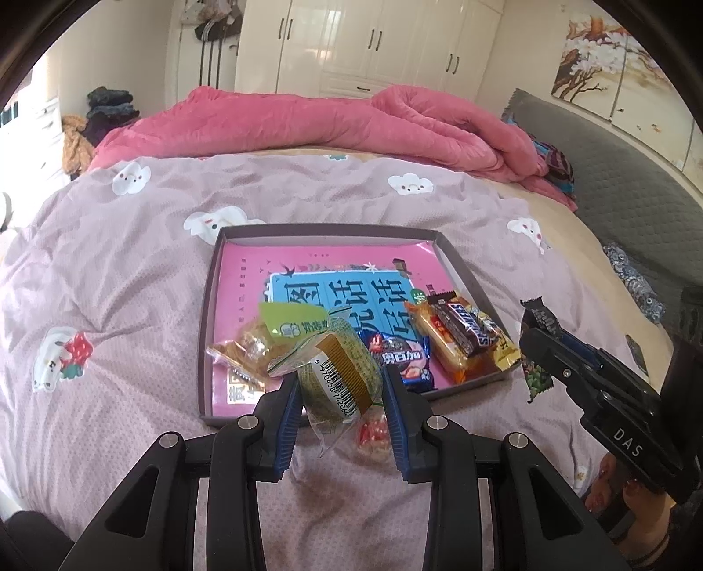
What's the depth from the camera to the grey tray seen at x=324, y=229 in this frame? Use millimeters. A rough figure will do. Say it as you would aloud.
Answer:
three hundred thirty-six millimetres
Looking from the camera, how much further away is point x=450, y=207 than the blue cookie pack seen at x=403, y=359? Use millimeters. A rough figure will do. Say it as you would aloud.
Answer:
two hundred forty millimetres
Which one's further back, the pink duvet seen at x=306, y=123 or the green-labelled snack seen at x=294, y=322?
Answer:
the pink duvet
